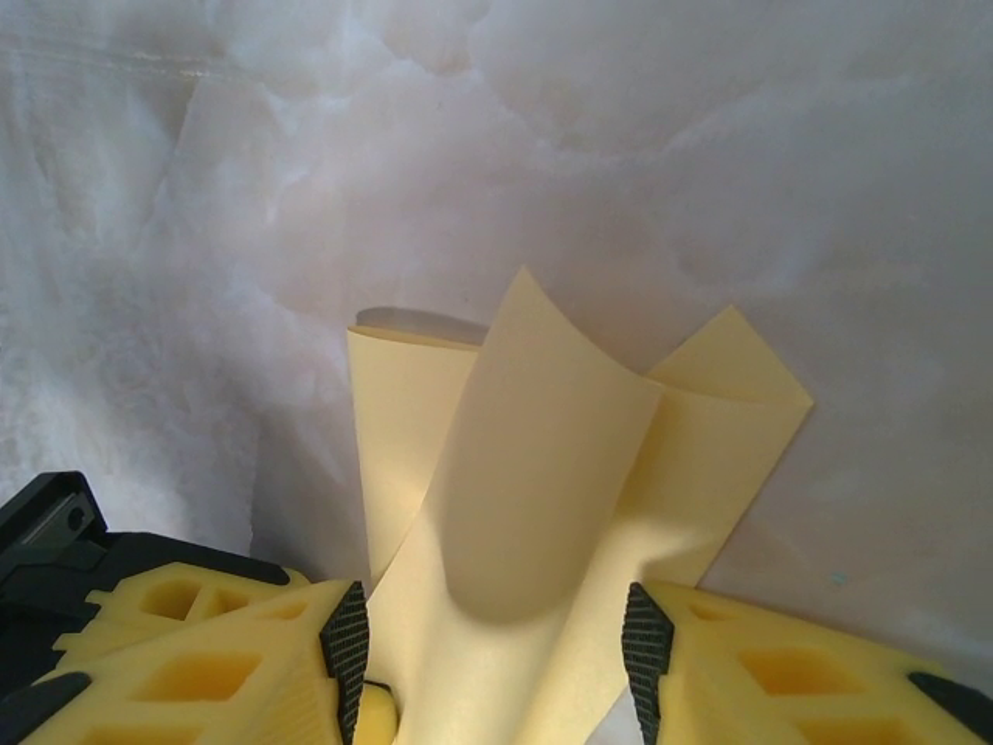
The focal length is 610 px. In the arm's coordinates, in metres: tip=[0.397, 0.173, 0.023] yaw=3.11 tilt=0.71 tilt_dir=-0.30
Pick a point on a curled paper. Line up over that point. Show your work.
Curled paper: at (536, 466)
Going straight down, the gripper lands at: (537, 581)
Error right in the image ≈ -0.001 m
Error up in the image ≈ 0.021 m
Image right, in the arm's axes = (cos(yaw), sin(yaw)) = (cos(3.11), sin(3.11)) = (-1.000, 0.032)
Image up, in the arm's axes = (-sin(yaw), cos(yaw)) = (-0.032, -1.000)
Move = error right * image right + error up * image up = -0.001 * (-1.000, 0.032) + 0.021 * (-0.032, -1.000) = (0.000, -0.021) m
New position = tip + move = (0.397, 0.173) + (0.000, -0.021) = (0.397, 0.152) m
Distance to move = sqrt(0.000^2 + (-0.021)^2) = 0.021 m
Lined up before the move (within 0.02 m)? 0.021 >= 0.02, so no
